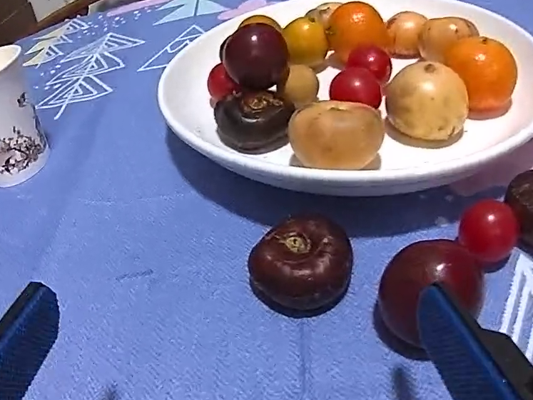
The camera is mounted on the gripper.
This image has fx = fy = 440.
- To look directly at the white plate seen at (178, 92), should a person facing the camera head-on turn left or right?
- right
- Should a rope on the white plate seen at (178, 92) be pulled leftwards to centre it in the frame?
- no
